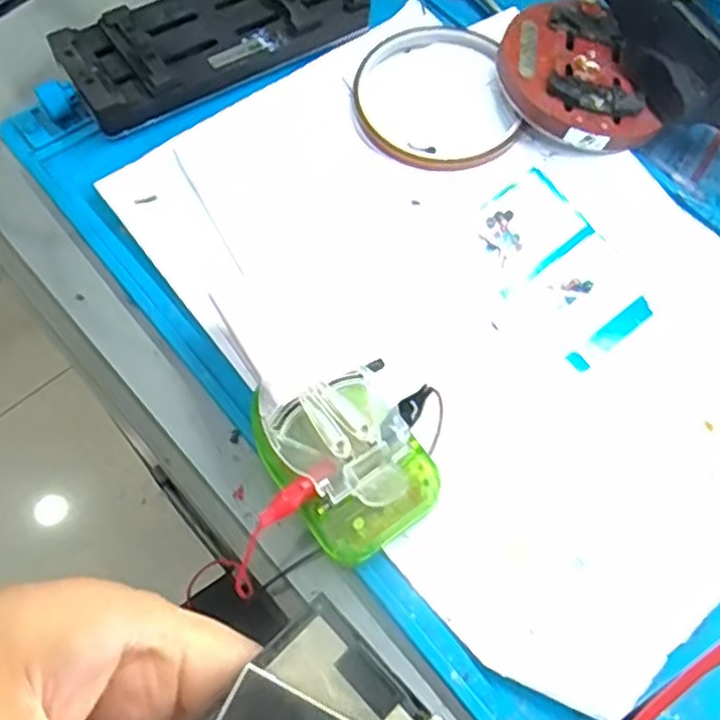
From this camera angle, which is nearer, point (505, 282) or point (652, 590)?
point (652, 590)

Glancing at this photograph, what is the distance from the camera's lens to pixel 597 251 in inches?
12.74

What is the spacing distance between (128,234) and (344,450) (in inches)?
5.95

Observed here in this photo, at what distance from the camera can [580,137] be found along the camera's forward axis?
1.096 ft

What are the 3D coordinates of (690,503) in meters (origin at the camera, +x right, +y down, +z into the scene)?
(0.126, 0.055, 0.275)

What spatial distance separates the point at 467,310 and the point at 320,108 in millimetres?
131

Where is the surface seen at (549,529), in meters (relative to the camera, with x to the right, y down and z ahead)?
(0.071, 0.063, 0.270)

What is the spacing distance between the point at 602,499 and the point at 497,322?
0.084 metres

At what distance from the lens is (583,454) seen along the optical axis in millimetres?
284

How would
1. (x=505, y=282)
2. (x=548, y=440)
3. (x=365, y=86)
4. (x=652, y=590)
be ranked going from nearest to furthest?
(x=652, y=590) < (x=548, y=440) < (x=505, y=282) < (x=365, y=86)

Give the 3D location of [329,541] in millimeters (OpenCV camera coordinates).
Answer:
(-11, 63, 249)

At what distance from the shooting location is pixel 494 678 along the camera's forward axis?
0.249m

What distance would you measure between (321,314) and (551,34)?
0.607 feet

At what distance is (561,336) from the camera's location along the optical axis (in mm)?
305

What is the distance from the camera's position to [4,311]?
1.168 metres

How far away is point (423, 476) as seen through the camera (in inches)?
10.18

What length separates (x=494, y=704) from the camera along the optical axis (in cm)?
24.5

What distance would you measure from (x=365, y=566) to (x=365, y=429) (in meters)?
0.053

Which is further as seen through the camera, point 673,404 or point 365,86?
point 365,86

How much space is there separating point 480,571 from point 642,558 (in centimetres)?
6.0

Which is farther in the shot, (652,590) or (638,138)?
(638,138)

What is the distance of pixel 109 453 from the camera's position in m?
1.055

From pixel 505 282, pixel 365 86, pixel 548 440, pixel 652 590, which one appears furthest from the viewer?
pixel 365 86
